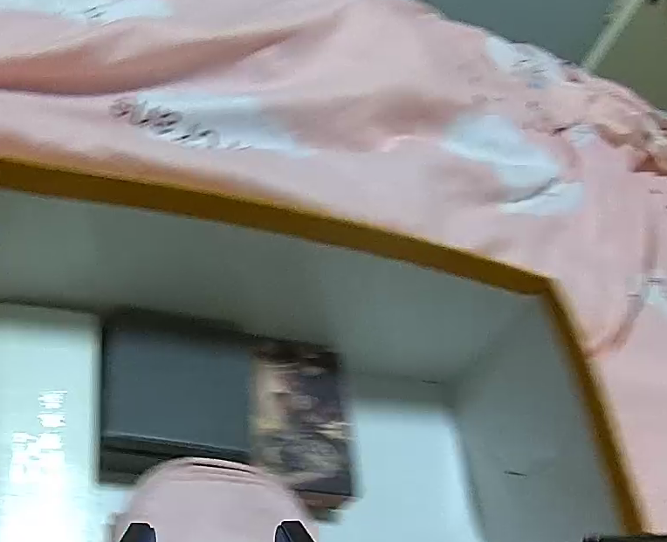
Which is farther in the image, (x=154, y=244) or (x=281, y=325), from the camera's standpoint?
(x=281, y=325)

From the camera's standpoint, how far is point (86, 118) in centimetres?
40.7

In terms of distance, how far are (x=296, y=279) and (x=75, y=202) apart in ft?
0.38

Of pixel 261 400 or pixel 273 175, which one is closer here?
pixel 261 400

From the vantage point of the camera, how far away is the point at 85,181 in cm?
24.5

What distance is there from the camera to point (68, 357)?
0.909ft

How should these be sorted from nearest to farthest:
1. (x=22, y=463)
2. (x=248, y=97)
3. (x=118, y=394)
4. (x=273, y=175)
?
(x=22, y=463) → (x=118, y=394) → (x=273, y=175) → (x=248, y=97)

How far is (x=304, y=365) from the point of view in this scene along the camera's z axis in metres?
0.35

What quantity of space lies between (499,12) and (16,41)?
1.81m

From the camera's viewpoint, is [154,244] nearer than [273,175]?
Yes

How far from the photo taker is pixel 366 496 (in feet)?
1.12

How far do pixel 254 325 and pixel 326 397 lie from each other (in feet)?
0.18

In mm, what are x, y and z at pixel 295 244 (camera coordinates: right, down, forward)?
(-17, -12, 300)

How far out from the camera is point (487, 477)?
372mm

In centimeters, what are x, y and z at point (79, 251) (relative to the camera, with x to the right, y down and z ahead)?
(-11.0, -1.1, 27.1)

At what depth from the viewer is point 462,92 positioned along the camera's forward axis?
2.241 feet

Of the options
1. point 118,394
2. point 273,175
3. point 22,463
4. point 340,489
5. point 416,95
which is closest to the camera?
point 22,463

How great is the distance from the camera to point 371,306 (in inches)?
13.68

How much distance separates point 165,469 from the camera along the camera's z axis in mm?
250

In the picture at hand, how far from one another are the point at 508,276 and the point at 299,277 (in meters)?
0.12

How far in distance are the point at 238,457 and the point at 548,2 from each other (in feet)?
6.58

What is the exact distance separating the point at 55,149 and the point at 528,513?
0.34 m

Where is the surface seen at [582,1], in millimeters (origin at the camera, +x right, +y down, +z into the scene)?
(825, -889, 1876)
